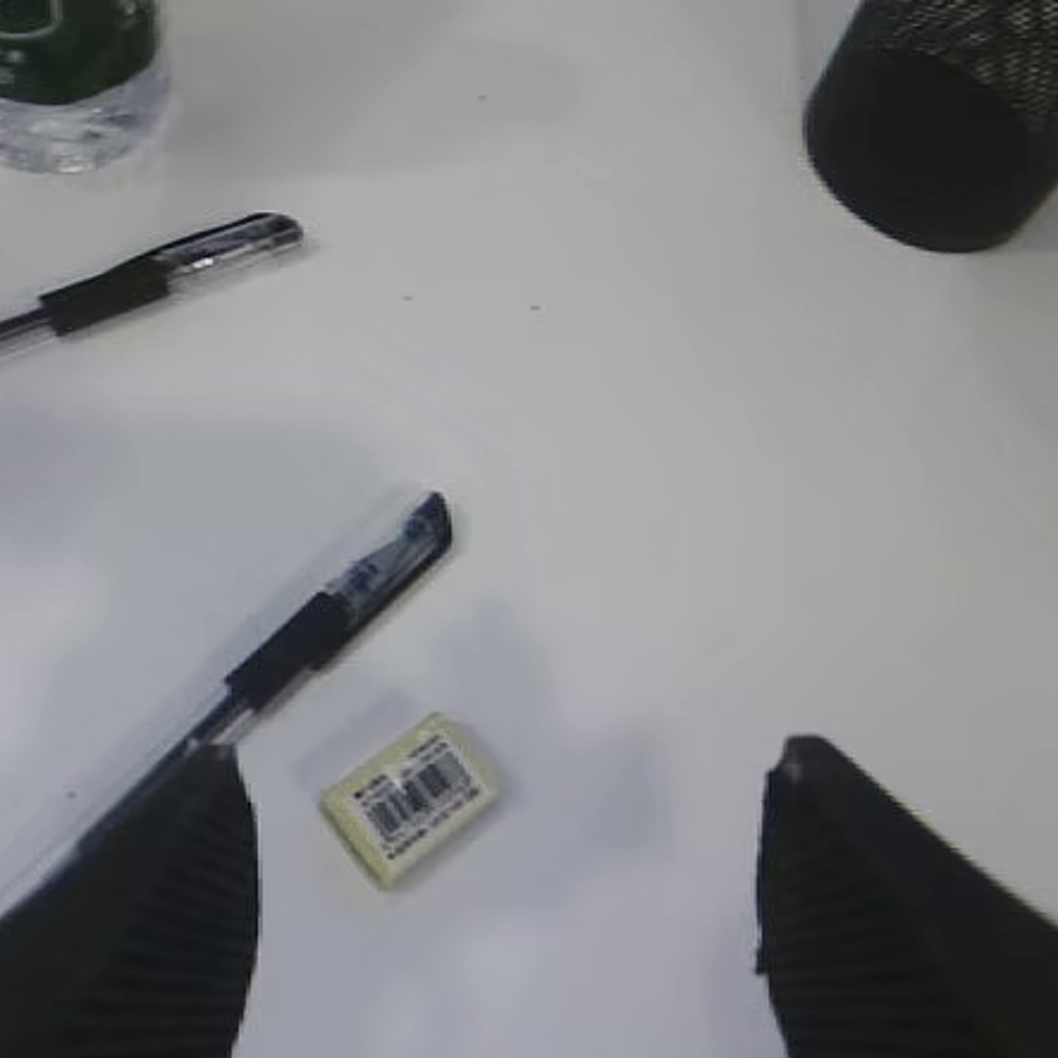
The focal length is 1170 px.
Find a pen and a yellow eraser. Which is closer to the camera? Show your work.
Pen: at (137, 285), depth ≈ 29.2 cm
Yellow eraser: at (428, 786), depth ≈ 24.5 cm
Comparison: 24.5 < 29.2
Answer: yellow eraser
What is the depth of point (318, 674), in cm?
26.4
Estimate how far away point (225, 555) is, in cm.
27.3
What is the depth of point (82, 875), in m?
0.090
